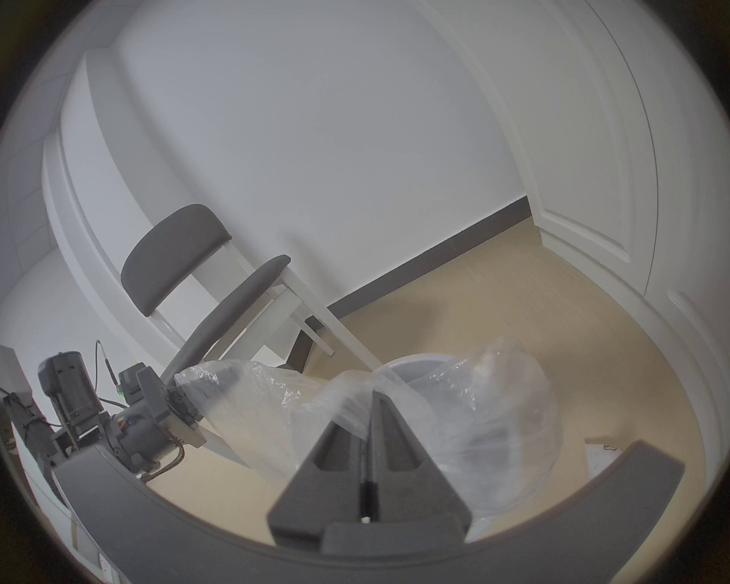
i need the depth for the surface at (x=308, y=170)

Maybe 63.1cm.

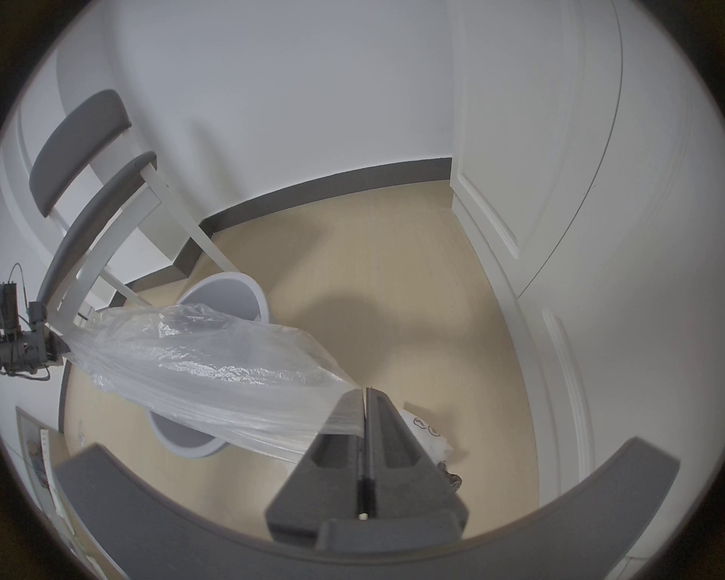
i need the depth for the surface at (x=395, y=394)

Maybe 32.7cm.

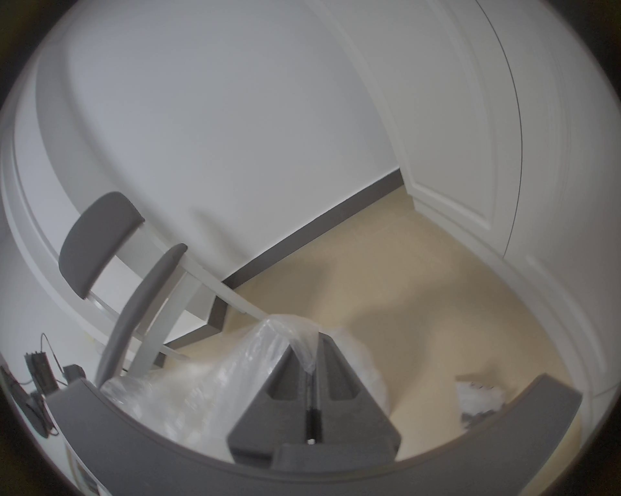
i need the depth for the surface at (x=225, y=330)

Maybe 74.0cm.

